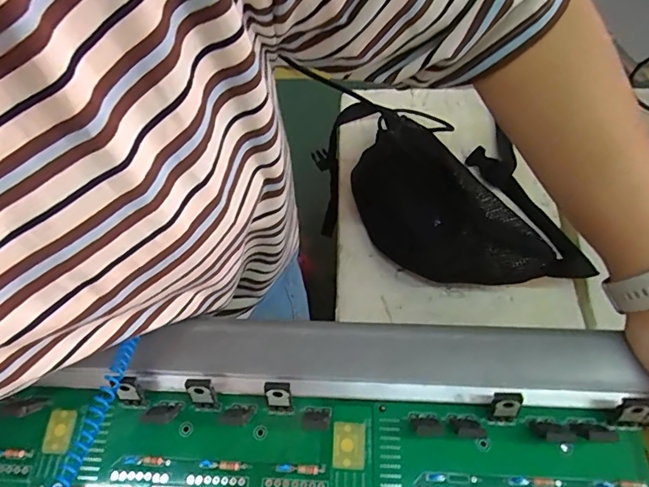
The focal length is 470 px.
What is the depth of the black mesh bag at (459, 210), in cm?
54.4
